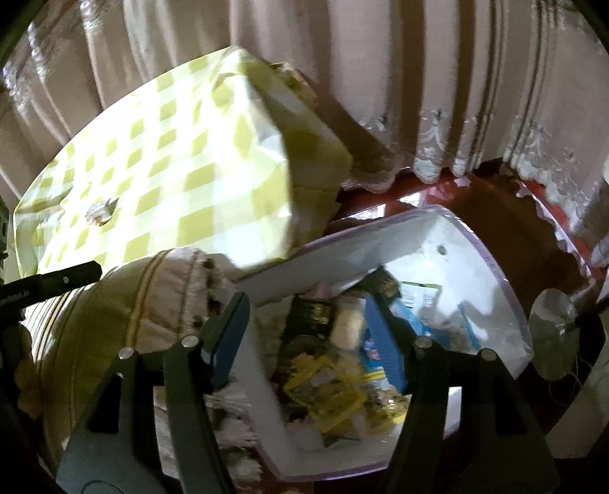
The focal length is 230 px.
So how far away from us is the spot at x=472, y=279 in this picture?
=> That's 10.0 in.
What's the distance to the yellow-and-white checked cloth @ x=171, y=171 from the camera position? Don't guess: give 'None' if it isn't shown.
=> Roughly 15.0 in from the viewpoint.
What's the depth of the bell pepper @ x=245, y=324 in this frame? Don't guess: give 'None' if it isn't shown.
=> None
